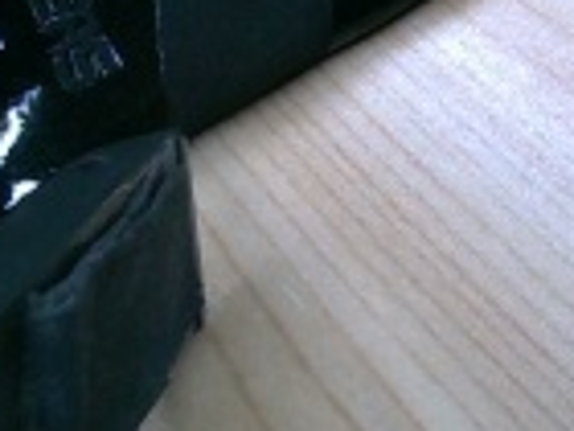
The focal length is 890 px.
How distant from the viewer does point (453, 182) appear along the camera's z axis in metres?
0.112

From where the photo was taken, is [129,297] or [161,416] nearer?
[129,297]

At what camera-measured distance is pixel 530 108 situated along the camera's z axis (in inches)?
4.50

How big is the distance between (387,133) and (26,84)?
0.149 ft

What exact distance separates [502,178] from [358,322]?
2.5 centimetres

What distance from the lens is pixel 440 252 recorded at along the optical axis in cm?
11.0

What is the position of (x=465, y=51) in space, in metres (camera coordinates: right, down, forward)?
(0.024, -0.022, 0.118)

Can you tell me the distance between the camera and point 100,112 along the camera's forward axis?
4.62 inches

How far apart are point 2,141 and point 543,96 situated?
6.8 centimetres

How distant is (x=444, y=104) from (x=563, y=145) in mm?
17

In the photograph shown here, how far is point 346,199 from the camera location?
0.114m

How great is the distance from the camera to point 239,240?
11.7 centimetres

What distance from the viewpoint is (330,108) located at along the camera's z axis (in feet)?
0.389

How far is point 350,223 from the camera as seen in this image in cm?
11.3

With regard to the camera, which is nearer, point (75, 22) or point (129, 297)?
point (129, 297)

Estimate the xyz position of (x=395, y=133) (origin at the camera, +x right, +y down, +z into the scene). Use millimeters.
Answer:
(14, -11, 115)

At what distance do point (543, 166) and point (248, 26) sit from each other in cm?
4.3

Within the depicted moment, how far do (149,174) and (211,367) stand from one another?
36 millimetres

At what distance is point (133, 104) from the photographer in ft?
0.387

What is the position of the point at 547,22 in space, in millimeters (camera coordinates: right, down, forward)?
(36, -27, 118)
